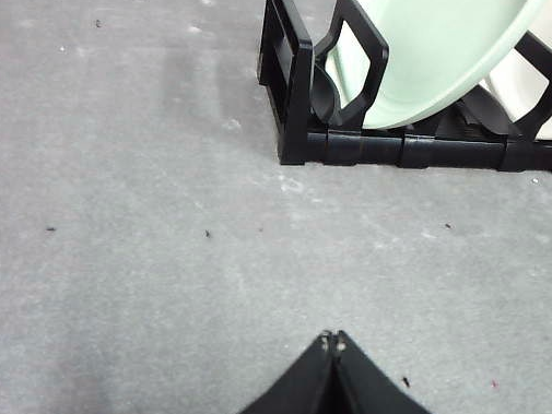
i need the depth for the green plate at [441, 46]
31.8 cm
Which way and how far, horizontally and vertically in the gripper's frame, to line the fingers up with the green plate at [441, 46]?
6.9 cm to the right; 8.1 cm up
